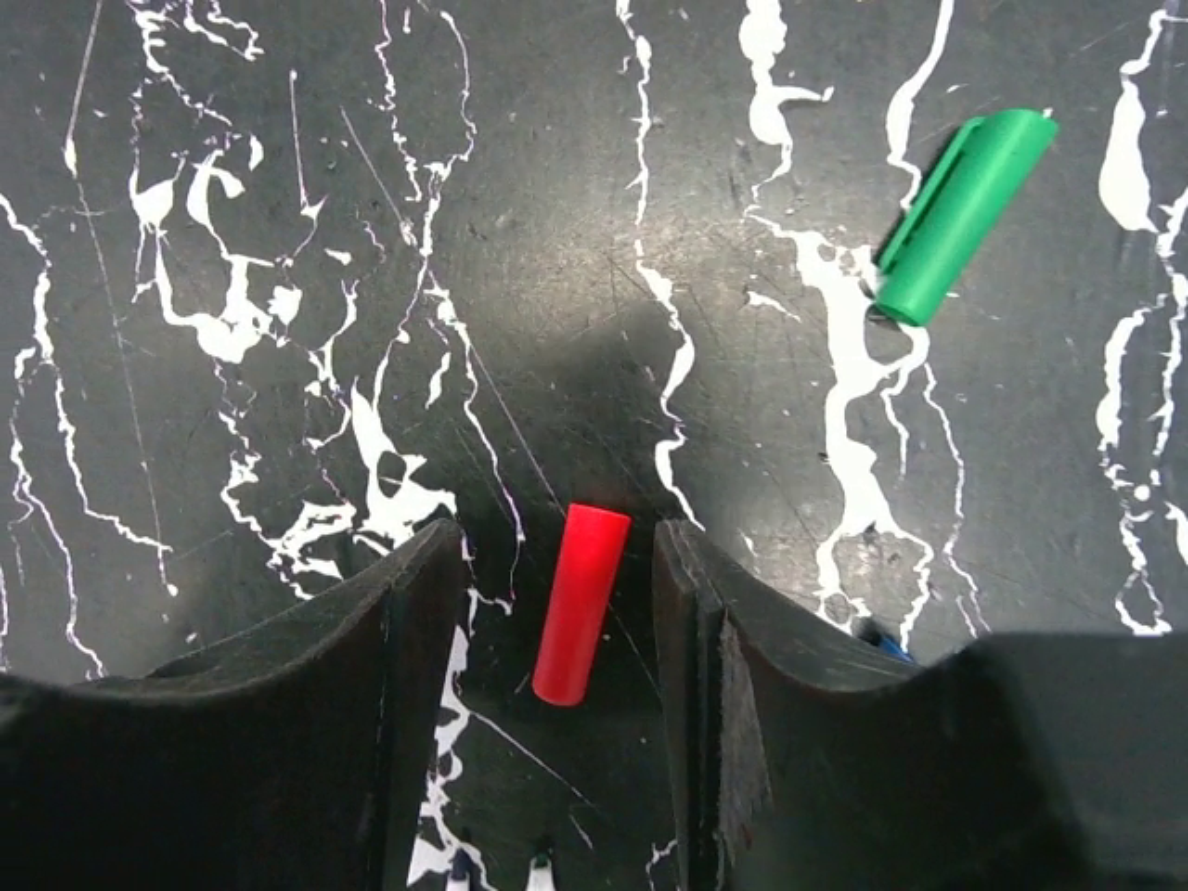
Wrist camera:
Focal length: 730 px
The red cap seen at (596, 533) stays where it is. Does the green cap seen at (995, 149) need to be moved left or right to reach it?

left

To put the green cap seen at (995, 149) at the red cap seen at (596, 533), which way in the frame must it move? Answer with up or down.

down

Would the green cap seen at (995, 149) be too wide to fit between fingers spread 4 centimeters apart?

No.

